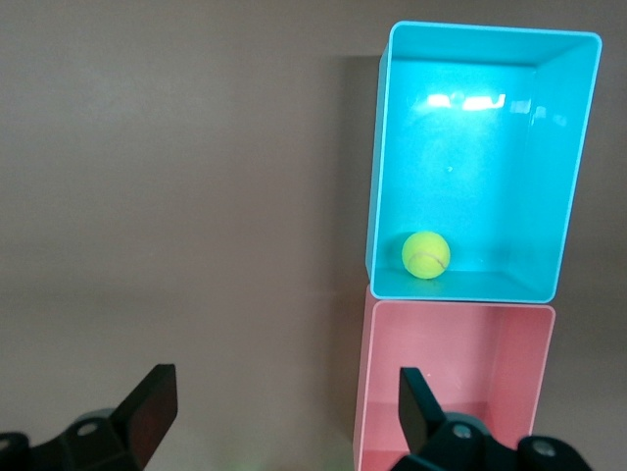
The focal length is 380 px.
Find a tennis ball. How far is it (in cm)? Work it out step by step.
Location: (426, 253)
Edge pixels: (402, 255), (450, 255)
Size in pixels = 450 - 402 = 48 px
Actual size ≈ 6.4 cm
Depth = focal length · actual size / size in pixels = 380 · 6.4 / 48 = 50.7 cm
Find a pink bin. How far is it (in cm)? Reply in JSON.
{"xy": [377, 393], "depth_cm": 61.2}
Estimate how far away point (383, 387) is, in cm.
61.0
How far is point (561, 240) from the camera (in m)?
0.464
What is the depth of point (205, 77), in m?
0.507
